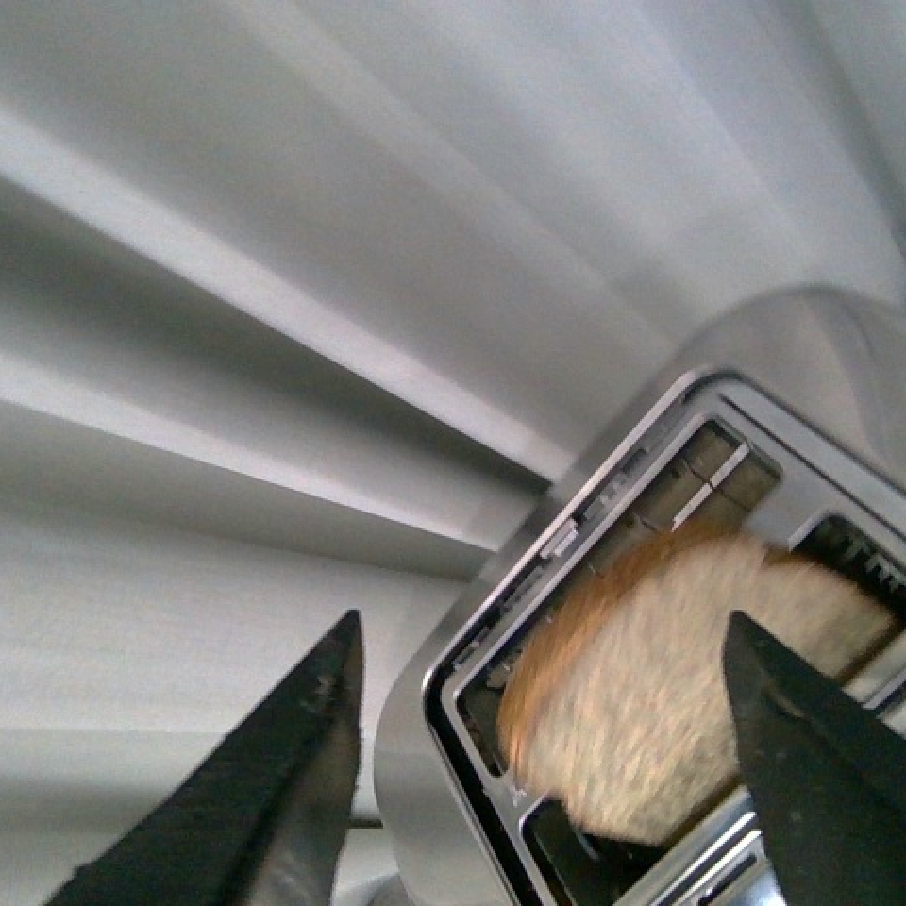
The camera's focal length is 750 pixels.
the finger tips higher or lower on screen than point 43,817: higher
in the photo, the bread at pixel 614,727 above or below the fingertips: below
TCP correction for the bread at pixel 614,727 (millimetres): 33 to the right and 99 down
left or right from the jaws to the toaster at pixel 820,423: right
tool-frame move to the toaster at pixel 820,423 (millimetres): 94 to the right, 30 down and 119 forward
